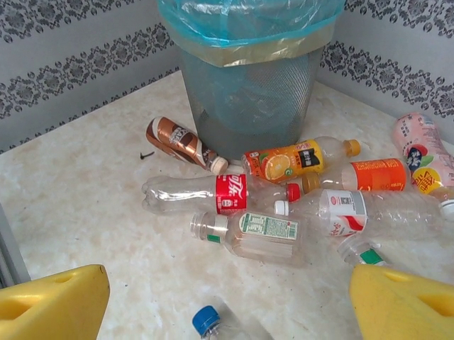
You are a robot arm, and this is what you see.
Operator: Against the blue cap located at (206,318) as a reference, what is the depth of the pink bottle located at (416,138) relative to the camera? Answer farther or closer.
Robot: farther
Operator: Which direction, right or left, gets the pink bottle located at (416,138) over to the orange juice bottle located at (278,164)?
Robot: left
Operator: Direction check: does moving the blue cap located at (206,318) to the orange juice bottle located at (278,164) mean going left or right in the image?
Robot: right
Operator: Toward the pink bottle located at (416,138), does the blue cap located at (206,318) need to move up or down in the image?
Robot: up
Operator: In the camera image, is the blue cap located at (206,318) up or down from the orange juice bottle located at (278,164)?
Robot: down
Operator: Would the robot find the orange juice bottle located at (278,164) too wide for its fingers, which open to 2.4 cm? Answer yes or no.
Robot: yes
